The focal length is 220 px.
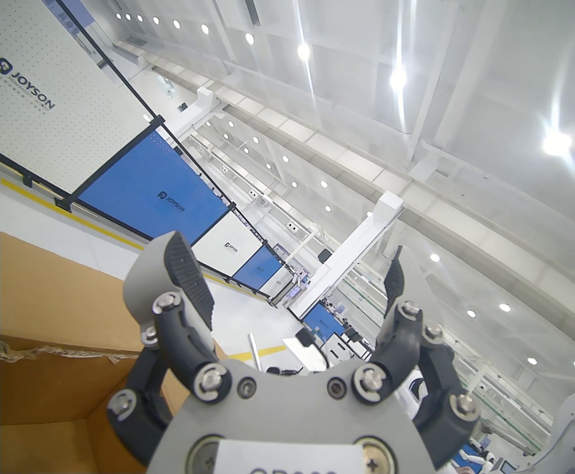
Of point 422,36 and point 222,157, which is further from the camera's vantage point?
point 222,157

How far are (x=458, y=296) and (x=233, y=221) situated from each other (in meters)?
10.252

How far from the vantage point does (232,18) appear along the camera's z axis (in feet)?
27.196

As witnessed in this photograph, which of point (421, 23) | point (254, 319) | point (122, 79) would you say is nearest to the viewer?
point (122, 79)

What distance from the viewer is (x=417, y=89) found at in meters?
6.505

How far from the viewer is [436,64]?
5.504 metres

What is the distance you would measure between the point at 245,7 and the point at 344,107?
18.327 ft

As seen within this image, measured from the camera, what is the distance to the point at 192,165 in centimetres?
242.3

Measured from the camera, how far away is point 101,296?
1.055ft

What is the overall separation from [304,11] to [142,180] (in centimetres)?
877.3

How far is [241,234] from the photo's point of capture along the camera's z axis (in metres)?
3.726

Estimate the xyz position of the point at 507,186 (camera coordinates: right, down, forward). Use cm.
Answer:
(678.3, -161.4, 636.8)

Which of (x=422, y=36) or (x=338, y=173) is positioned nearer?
(x=422, y=36)

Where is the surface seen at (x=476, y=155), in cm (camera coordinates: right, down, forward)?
(586.9, -263.1, 657.0)

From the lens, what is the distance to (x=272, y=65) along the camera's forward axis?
9176 mm

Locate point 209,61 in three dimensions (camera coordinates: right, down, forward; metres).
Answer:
(-4.547, -9.461, 11.068)

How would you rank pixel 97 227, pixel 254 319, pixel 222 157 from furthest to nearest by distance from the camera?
pixel 222 157 > pixel 254 319 > pixel 97 227

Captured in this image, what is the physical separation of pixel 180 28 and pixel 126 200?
14.433 m

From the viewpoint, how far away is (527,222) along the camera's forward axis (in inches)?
255.40

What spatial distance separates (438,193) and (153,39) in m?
18.031

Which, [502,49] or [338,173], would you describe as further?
[338,173]

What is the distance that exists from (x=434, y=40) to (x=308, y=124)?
525.7cm

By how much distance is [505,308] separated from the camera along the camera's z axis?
7.506 meters
